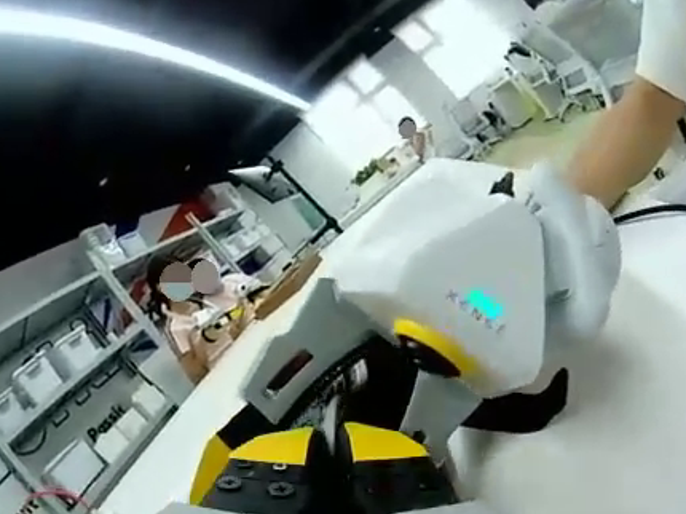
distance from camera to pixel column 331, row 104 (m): 5.667
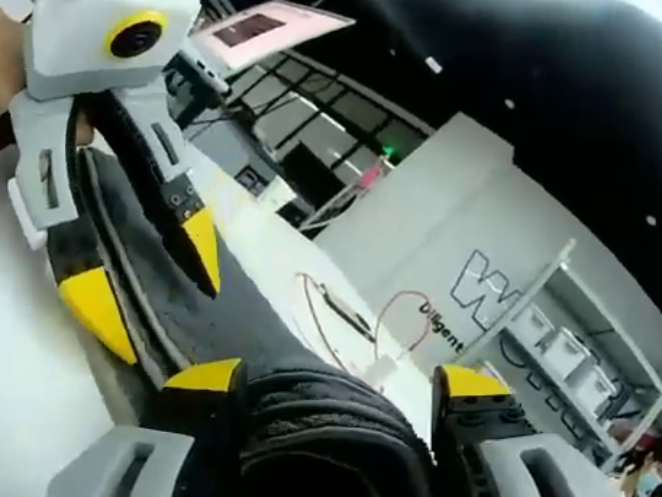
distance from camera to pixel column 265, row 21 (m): 0.481
